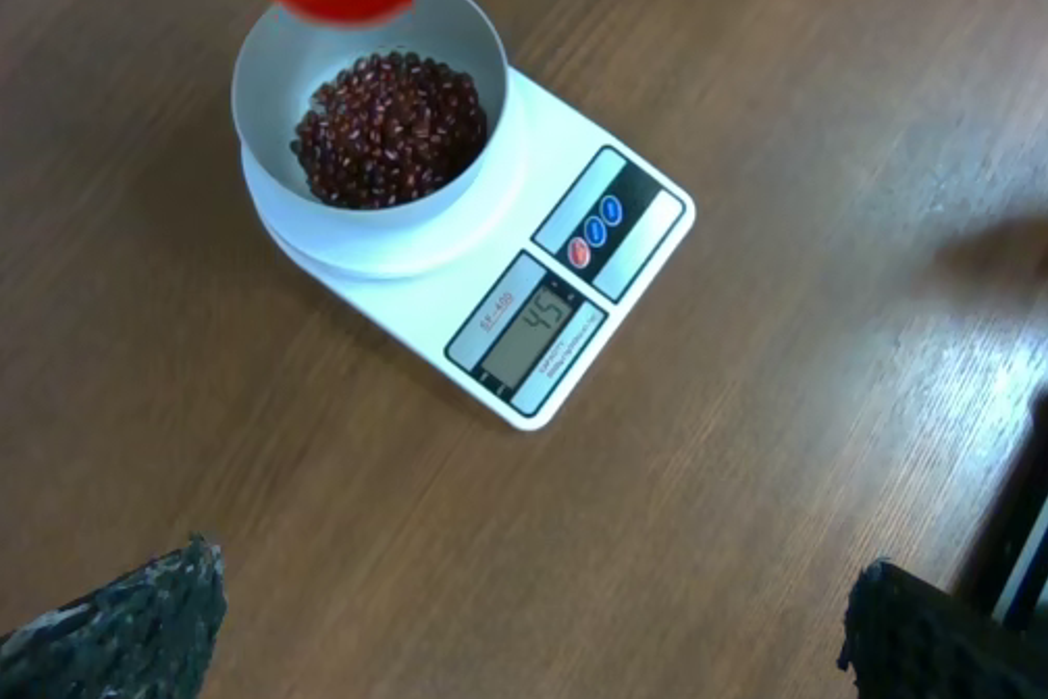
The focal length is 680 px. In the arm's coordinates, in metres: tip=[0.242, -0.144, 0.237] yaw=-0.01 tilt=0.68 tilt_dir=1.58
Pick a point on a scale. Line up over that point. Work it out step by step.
Scale: at (529, 190)
Going straight down, the gripper lands at: (547, 533)
Gap right in the picture ≈ -0.012 m
Gap up in the picture ≈ 0.174 m
Picture right, in the arm's axes = (cos(yaw), sin(yaw)) = (cos(-0.01), sin(-0.01)) = (1.000, -0.010)
Picture up, in the arm's axes = (-sin(yaw), cos(yaw)) = (0.010, 1.000)
Move = gap right × picture right + gap up × picture up = -0.012 × (1.000, -0.010) + 0.174 × (0.010, 1.000) = (-0.010, 0.174) m
New position = tip + move = (0.242, -0.144) + (-0.010, 0.174) = (0.232, 0.030) m
Distance to move = √((-0.010)² + 0.174²) = 0.174 m
Already lined up (within 0.02 m)? 0.174 ≥ 0.02, so no
